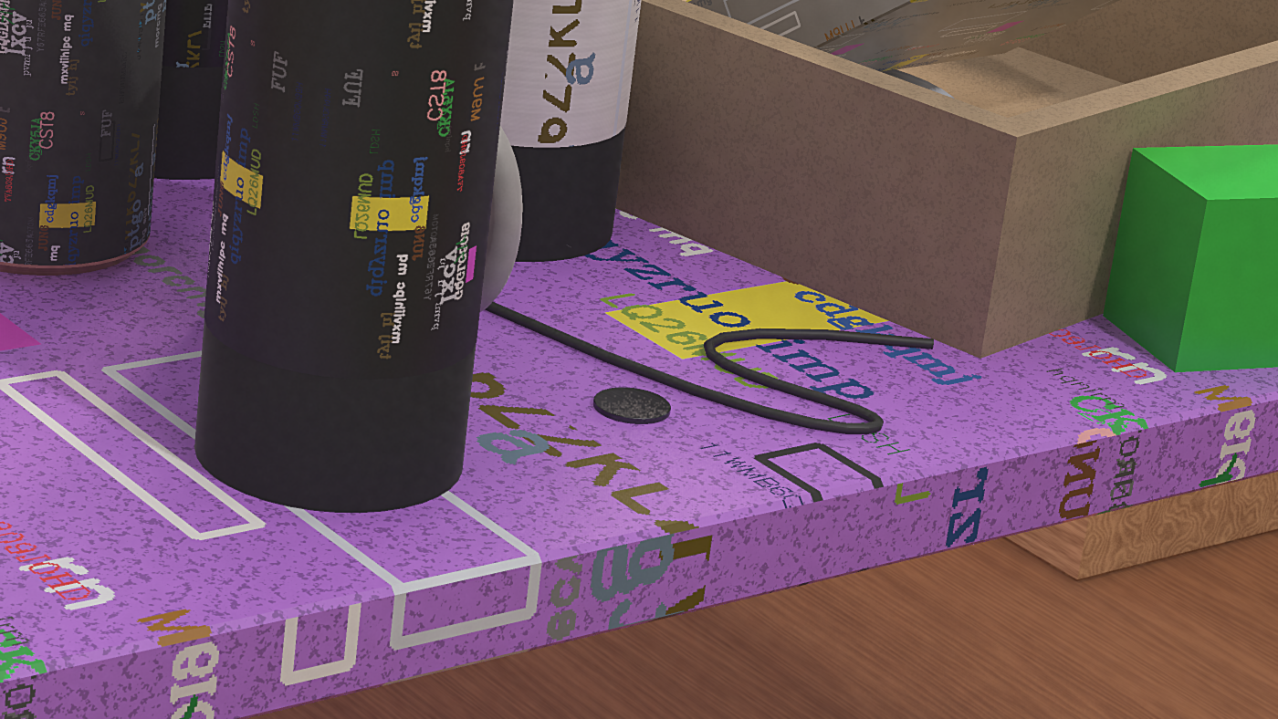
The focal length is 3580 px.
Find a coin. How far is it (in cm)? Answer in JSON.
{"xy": [632, 405], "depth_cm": 106.7}
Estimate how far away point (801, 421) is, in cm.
107.1
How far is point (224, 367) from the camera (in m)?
0.98
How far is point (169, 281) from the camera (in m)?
1.12
